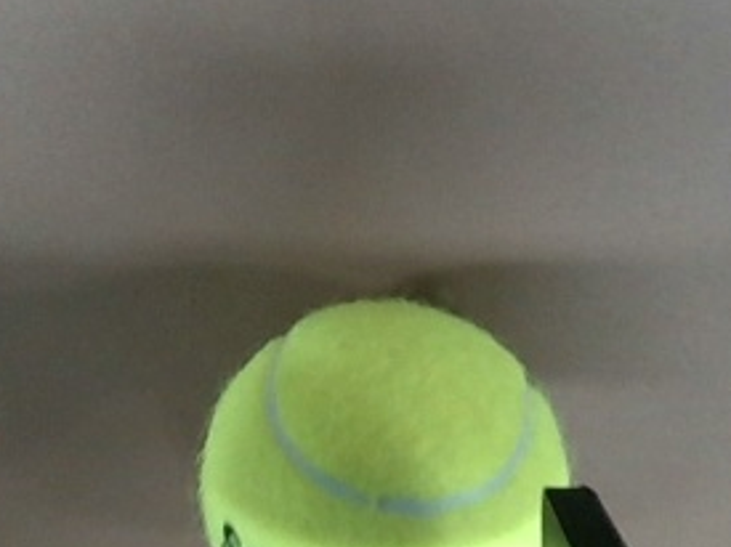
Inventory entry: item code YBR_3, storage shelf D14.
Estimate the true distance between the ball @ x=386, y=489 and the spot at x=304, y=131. 0.072 m
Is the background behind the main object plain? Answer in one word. Yes
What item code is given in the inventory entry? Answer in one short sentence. The item code is YBR_3.
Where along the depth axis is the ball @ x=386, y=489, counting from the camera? 0.175 m
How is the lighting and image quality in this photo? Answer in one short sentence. The lighting is dim with soft shadows, and the image looks somewhat soft and grainy.
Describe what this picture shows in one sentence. A fuzzy yellow-green tennis ball with a pale curved seam sits at the bottom of the view against a plain greyish-brown surface, with a dark object at its lower right edge.
